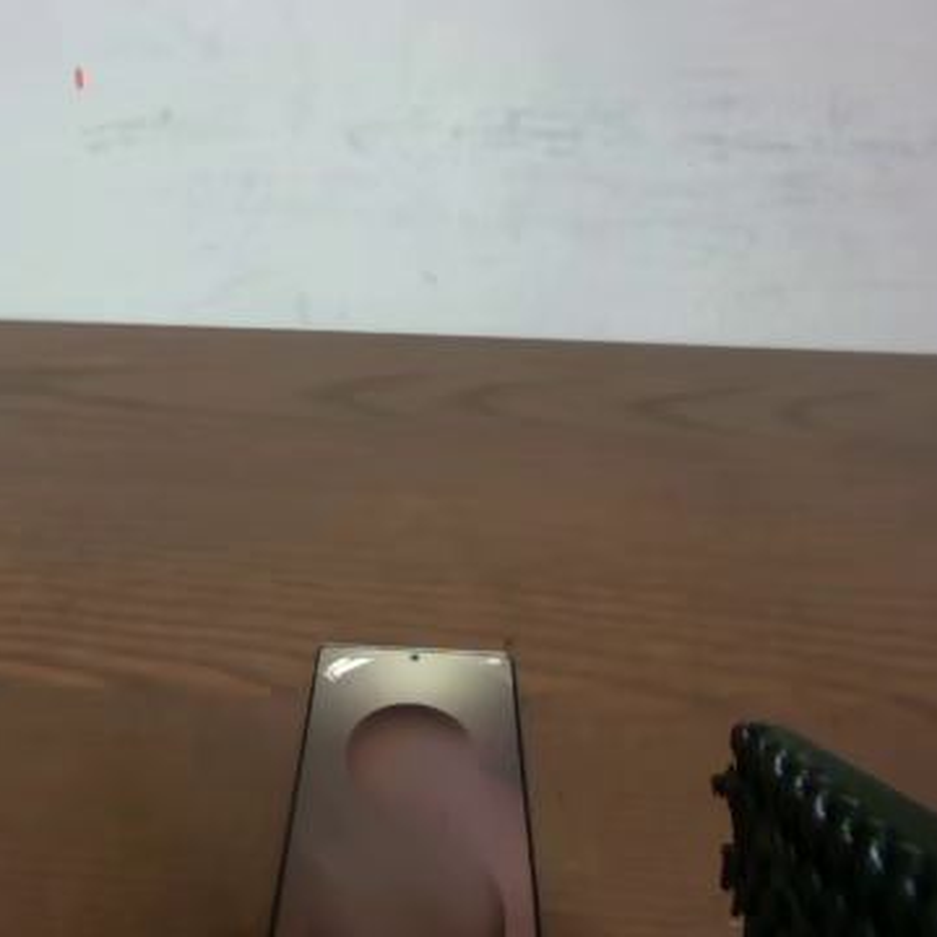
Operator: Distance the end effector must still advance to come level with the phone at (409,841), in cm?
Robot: Still 12.0 cm.
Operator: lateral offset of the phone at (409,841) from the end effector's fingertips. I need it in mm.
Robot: Roughly 17 mm to the right.
